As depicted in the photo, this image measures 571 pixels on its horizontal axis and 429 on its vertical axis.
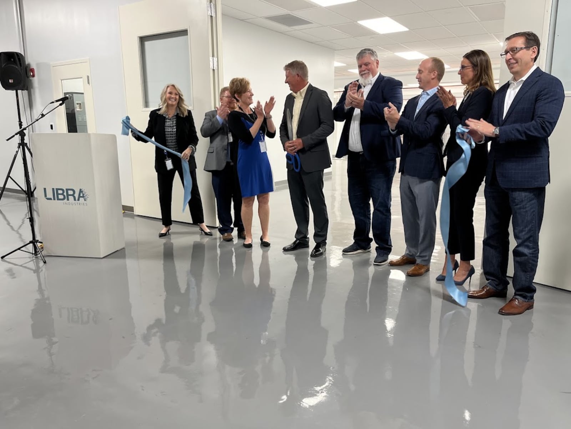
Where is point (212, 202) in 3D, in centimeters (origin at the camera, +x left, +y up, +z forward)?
(84, 14, 483)

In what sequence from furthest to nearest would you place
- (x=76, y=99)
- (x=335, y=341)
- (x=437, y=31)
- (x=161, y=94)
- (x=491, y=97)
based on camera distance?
(x=437, y=31), (x=76, y=99), (x=161, y=94), (x=491, y=97), (x=335, y=341)

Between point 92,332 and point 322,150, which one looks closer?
point 92,332

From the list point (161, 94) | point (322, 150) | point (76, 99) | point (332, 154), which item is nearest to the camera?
point (322, 150)

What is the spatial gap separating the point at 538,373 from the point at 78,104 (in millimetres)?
6189

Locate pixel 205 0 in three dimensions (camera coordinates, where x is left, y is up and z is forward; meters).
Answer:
(0.83, 2.21, 4.36)

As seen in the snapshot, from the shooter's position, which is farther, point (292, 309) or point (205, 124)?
point (205, 124)

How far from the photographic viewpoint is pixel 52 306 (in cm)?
280

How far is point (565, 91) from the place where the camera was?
2.87 metres

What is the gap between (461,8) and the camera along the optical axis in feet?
21.4

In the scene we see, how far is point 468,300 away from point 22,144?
381 cm

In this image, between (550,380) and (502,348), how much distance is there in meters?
0.30

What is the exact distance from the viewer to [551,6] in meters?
2.89

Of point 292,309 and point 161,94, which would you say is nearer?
point 292,309

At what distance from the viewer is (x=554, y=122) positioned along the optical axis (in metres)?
2.34

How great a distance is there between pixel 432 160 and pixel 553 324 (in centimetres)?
129

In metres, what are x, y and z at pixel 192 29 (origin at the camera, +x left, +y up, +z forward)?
(1.00, 1.99, 4.53)

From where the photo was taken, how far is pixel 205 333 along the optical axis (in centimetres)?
241

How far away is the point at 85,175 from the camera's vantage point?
365 cm

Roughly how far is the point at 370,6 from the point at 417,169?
175 inches

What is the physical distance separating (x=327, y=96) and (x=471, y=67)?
1140 mm

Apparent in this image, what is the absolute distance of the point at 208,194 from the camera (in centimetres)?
485

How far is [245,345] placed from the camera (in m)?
2.27
